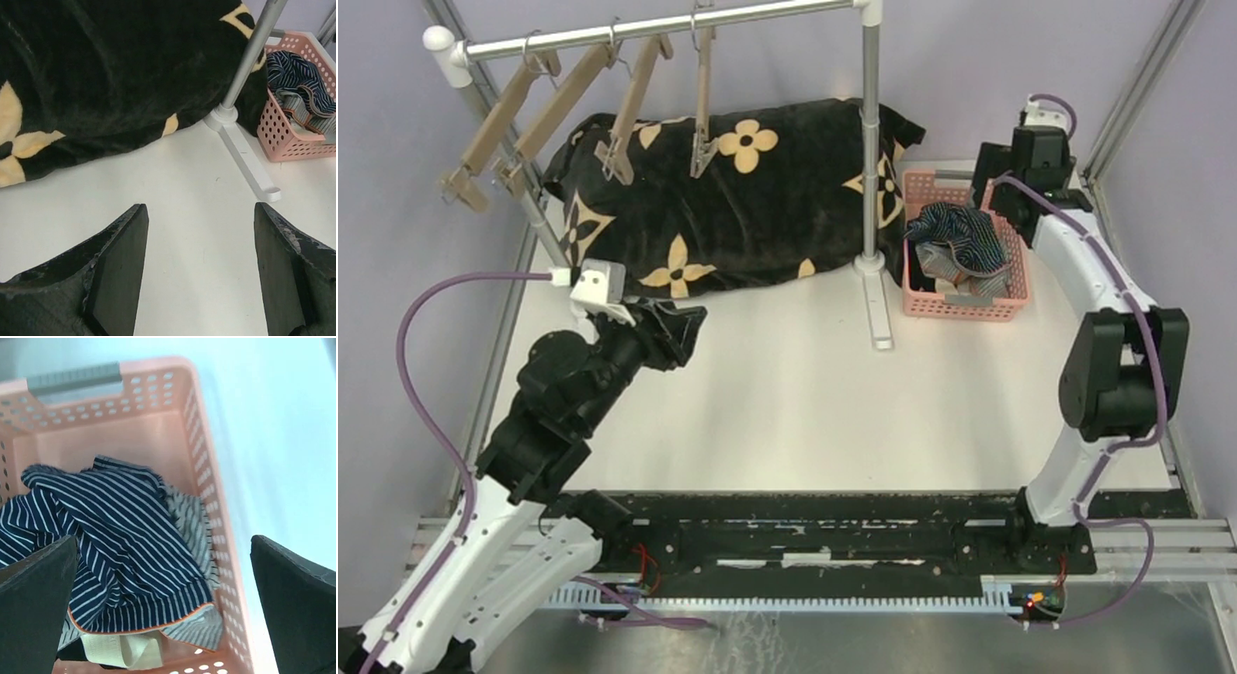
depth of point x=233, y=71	0.503 m
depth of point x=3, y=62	0.347 m
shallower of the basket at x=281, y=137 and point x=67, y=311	point x=67, y=311
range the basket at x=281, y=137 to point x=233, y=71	0.137 m
